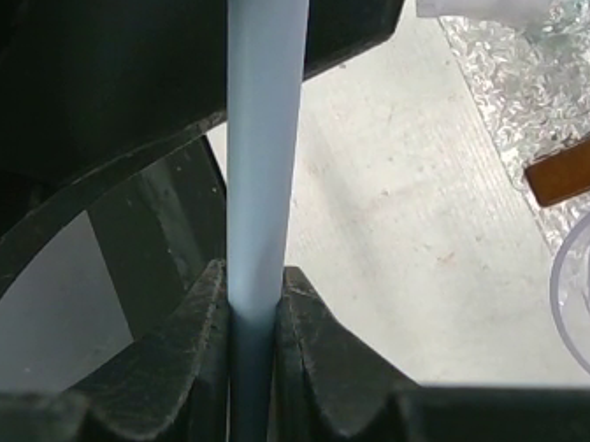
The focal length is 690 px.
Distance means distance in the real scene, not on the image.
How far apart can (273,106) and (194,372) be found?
0.042 meters

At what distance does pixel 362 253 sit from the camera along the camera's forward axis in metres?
0.430

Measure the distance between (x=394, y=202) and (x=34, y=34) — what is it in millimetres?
302

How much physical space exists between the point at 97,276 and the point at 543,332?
0.344 metres

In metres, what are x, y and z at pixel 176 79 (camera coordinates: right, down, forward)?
(-0.022, -0.026, 0.128)

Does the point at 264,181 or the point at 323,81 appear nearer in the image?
the point at 264,181

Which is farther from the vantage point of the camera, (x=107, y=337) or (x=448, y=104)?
(x=107, y=337)

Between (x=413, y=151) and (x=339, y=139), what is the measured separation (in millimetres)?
48

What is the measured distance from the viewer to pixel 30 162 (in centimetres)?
12.8

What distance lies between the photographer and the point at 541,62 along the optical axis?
35.7cm

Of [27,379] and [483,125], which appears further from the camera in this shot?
[27,379]

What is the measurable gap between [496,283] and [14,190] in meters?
0.311

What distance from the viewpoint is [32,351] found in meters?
0.615

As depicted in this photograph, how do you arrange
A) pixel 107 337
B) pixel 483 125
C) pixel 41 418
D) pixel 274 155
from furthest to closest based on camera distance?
pixel 107 337 → pixel 483 125 → pixel 274 155 → pixel 41 418

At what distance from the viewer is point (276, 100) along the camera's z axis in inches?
4.14

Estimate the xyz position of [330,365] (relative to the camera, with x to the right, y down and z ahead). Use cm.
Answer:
(0.5, 1.8, 8.9)

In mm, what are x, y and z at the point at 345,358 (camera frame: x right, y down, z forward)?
(7, 18, 93)

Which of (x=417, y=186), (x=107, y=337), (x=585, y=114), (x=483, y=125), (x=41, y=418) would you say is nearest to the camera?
(x=41, y=418)

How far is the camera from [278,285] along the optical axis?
0.388ft

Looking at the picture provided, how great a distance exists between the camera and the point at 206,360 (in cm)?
9.1

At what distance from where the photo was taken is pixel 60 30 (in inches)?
5.20

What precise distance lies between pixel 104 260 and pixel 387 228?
247 mm

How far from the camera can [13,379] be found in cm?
63.4
